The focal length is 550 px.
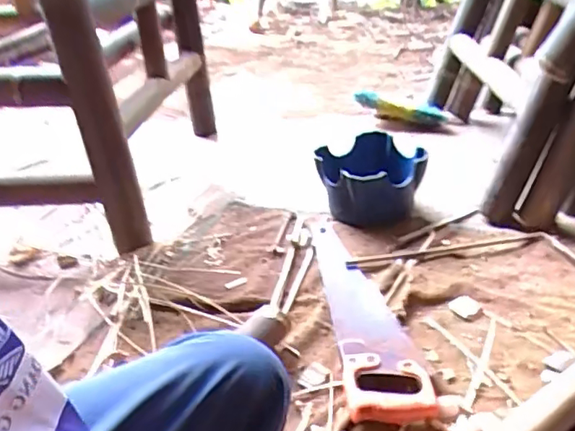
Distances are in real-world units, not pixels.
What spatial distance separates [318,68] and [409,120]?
0.95 meters

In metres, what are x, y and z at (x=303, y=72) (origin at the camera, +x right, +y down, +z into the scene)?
(0.068, -0.612, 2.359)

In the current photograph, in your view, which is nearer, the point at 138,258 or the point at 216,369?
the point at 216,369

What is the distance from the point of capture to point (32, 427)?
247 millimetres

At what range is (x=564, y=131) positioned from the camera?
3.118 feet

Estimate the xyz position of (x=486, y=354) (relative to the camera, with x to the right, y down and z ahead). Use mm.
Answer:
(286, 200, 770)

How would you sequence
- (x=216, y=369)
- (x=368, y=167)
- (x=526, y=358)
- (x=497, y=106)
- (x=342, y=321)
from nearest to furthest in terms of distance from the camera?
(x=216, y=369) → (x=526, y=358) → (x=342, y=321) → (x=368, y=167) → (x=497, y=106)

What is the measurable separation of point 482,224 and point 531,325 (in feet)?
0.88

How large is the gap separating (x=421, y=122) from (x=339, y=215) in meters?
0.47

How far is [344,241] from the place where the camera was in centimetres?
104.6

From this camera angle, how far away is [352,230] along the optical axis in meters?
1.07

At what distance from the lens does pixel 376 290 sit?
90.4 centimetres

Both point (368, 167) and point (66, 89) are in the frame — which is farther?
point (368, 167)

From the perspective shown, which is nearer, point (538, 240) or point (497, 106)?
point (538, 240)

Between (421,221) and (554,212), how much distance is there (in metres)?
0.25

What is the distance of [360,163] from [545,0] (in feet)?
1.83

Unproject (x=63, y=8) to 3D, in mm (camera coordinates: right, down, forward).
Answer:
(-335, -312, 859)

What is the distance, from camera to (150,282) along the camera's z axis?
947 mm

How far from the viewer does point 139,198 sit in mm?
1018

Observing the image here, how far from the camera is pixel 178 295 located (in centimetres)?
91.2

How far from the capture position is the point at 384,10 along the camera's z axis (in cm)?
262.0

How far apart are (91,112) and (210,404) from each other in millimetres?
654

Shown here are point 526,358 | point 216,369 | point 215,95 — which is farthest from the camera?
point 215,95
